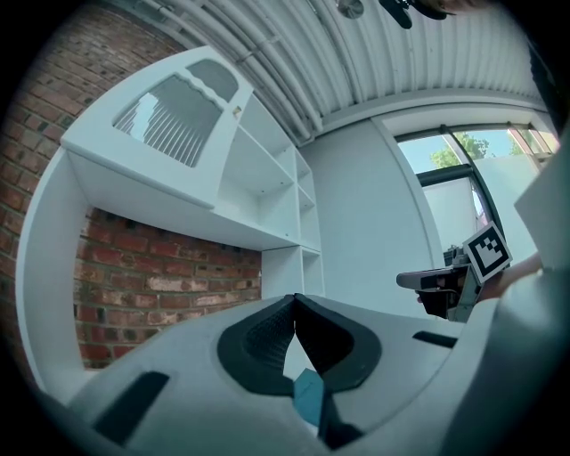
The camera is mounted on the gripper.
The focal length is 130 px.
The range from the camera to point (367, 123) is 46.7 inches.
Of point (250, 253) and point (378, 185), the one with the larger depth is point (378, 185).
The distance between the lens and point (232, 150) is 17.7 inches.
